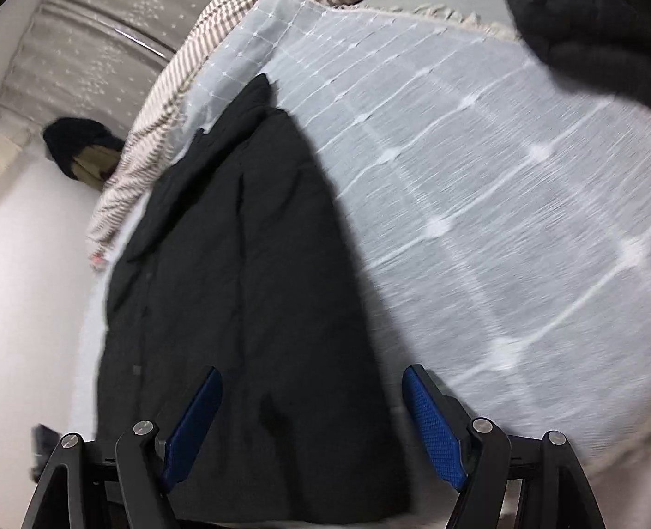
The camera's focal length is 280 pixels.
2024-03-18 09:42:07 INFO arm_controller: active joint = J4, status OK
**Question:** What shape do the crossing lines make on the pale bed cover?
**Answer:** Diamond shapes

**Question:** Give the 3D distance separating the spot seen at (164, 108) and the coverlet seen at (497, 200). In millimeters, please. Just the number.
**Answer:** 992

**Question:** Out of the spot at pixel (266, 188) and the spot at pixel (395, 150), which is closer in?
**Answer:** spot at pixel (395, 150)

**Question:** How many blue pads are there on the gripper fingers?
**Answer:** There are two blue pads.

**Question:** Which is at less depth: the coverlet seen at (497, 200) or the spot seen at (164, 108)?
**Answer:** coverlet

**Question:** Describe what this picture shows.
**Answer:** A black garment is laid out on a bed with a pale patterned cover, with more dark fabric at the upper right. Two black gripper fingers reach in from the bottom edge, and a patterned throw lies along the far side of the bed.

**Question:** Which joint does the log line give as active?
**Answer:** J4

